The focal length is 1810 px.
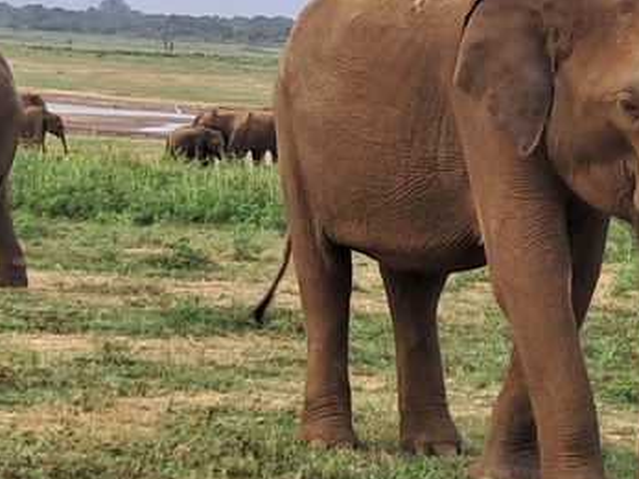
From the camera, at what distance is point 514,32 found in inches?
323

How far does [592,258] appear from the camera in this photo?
355 inches

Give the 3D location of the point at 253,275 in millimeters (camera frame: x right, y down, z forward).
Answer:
(-648, 351, 17743)

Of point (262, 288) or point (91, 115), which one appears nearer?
point (262, 288)

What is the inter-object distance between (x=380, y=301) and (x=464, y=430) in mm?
5963

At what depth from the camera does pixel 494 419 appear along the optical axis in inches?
352

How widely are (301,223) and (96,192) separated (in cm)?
1273

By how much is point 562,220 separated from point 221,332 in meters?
5.77

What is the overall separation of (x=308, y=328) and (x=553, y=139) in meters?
2.49

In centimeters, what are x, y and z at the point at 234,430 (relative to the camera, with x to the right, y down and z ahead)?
(-46, 104, 994)

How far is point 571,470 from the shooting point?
8121mm

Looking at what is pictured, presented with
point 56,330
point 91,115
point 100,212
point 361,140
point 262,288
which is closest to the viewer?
point 361,140

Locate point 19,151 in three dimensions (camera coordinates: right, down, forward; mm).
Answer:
(-4510, -1314, 27023)

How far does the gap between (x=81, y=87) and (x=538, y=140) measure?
6207 centimetres

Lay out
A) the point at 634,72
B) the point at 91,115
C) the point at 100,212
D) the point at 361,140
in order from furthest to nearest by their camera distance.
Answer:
the point at 91,115
the point at 100,212
the point at 361,140
the point at 634,72

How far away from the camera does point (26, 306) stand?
14.7 m

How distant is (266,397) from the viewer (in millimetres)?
11331

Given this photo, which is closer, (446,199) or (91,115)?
(446,199)

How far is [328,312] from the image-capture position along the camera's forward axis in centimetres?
1009

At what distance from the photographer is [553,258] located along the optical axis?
324 inches

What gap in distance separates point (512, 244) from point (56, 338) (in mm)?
5777

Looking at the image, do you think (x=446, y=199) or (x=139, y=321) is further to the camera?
(x=139, y=321)

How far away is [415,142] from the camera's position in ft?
29.6
